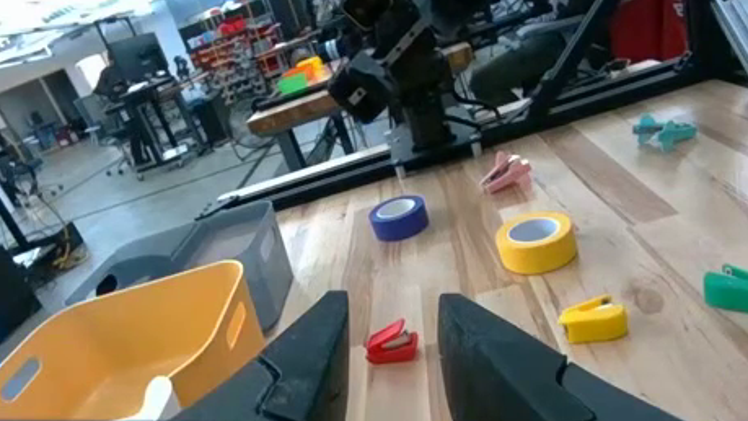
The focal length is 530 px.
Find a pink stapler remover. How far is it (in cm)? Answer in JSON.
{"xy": [512, 170], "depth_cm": 59.2}
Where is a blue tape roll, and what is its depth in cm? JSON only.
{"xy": [400, 221], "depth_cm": 56.4}
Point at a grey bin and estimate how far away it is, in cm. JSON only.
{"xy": [255, 245], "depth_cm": 49.6}
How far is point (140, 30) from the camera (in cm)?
478.0
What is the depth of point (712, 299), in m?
0.33
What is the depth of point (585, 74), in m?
0.76
